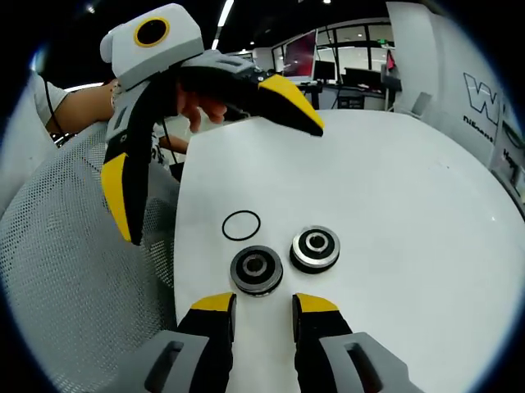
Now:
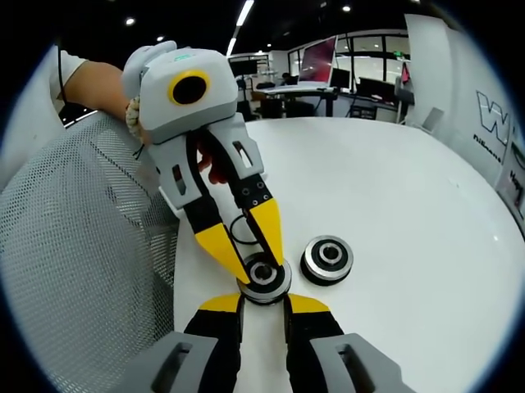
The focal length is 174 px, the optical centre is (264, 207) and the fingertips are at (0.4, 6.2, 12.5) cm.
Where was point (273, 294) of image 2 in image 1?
[266, 284]
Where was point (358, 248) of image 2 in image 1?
[346, 236]
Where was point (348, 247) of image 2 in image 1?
[334, 235]
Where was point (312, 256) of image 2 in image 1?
[300, 246]
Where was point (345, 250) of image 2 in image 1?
[332, 238]
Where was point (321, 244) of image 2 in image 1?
[307, 234]
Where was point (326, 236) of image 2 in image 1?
[312, 226]
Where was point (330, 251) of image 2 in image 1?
[316, 240]
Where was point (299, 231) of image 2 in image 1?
[285, 223]
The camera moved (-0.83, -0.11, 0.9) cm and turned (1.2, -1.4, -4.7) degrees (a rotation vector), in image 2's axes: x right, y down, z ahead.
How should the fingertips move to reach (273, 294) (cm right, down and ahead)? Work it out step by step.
In image 1: (266, 284)
Lens distortion: too large to triangulate
Estimated depth: about 11.1 cm
Right of the camera: about 0.6 cm
Down from the camera: about 6.1 cm
From the fingertips = (right, down, depth) - fingertips = (0.6, 6.1, 11.1) - (0.4, 6.2, 12.5) = (0.2, -0.1, -1.4) cm
Between the fingers? yes
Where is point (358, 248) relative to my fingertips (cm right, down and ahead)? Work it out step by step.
In image 1: (346, 236)
Lens distortion: too large to triangulate
Estimated depth: about 15.1 cm
Right of the camera: about 9.4 cm
Down from the camera: about 4.0 cm
From the fingertips = (right, down, depth) - fingertips = (9.4, 4.0, 15.1) - (0.4, 6.2, 12.5) = (9.0, -2.2, 2.6) cm
Between the fingers? no
